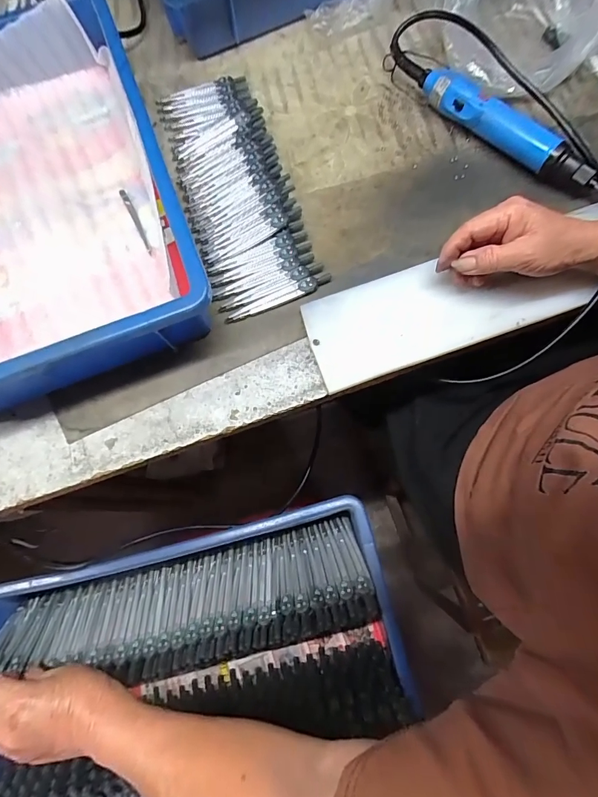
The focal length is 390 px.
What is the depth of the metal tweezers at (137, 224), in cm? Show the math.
Edges: (121, 189), (152, 252)
Physical span across the view ~ 7.6 cm
Apparent span = sqrt((152 - 121)**2 + (252 - 189)**2) = 70 px
Depth = focal length * physical span / apparent span = 390 * 7.6 / 70 = 42.3 cm
